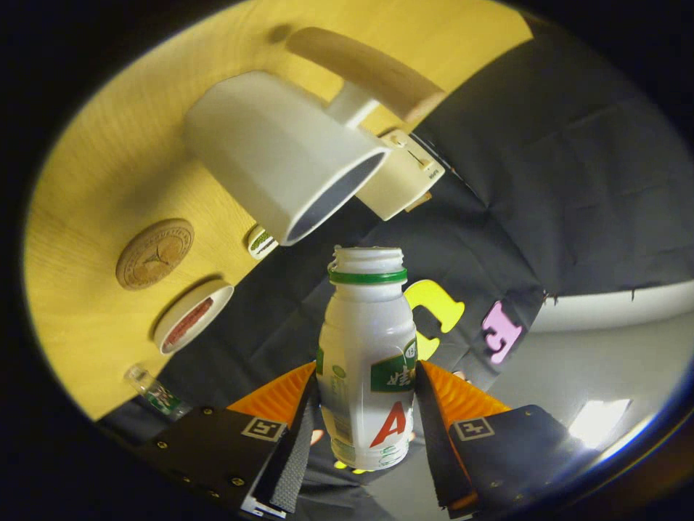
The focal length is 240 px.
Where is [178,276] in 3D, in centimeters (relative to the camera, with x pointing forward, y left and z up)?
(28.1, 24.4, -2.3)

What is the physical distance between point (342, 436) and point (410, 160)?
62.7 cm

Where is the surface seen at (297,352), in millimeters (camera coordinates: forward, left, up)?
(758, 180, -362)

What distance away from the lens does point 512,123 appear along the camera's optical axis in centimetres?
62.2

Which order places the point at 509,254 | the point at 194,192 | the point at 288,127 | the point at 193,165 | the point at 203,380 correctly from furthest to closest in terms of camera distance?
the point at 509,254 > the point at 203,380 > the point at 194,192 > the point at 193,165 > the point at 288,127

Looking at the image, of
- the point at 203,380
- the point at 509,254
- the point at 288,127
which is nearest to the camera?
the point at 288,127

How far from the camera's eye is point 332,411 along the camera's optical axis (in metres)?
0.104

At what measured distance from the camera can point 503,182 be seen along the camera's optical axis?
2.909 feet

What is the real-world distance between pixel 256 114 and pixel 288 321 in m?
0.770

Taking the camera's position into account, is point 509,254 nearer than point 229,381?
No

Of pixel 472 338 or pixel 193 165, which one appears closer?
pixel 193 165

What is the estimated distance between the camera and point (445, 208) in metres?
1.033

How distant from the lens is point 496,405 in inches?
2.73

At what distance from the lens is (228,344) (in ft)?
2.309

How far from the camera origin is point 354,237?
891mm

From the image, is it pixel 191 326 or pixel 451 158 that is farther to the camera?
pixel 451 158

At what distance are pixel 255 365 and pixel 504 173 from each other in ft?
4.479

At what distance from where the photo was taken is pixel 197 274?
342 millimetres

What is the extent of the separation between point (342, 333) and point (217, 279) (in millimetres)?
396

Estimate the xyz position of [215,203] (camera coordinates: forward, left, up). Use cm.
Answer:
(22.9, 14.7, 7.3)

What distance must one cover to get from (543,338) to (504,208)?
1724 mm

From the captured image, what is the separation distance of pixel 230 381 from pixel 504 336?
1326mm

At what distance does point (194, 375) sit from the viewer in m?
0.643
